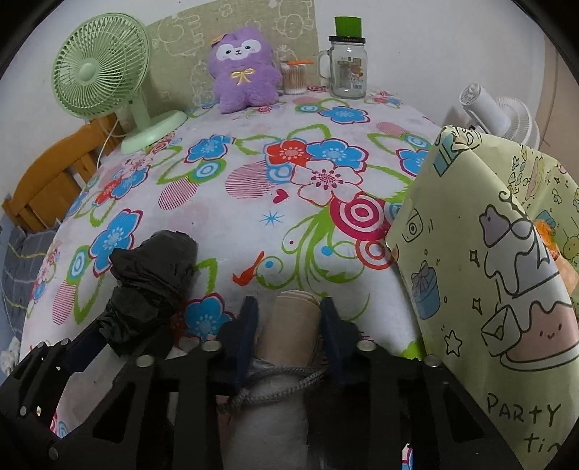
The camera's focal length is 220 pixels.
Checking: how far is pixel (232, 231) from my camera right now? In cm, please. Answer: 18.0
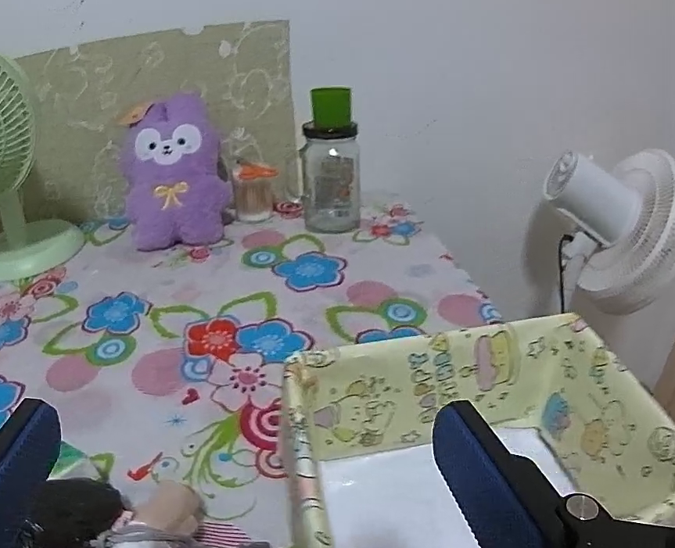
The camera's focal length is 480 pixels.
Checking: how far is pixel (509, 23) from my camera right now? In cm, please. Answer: 69.4
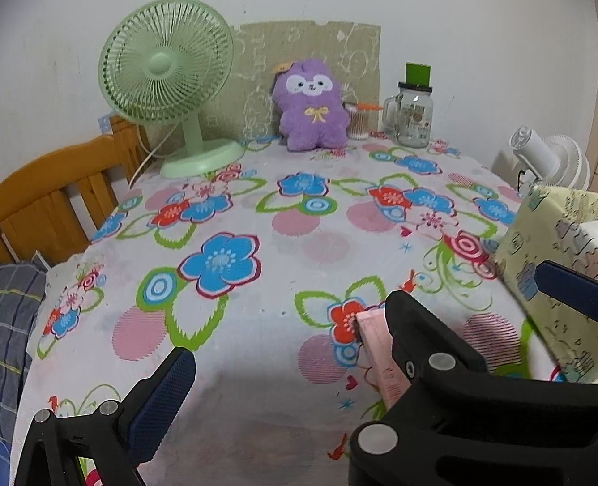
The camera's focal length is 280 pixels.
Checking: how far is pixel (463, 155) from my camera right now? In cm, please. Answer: 51.1
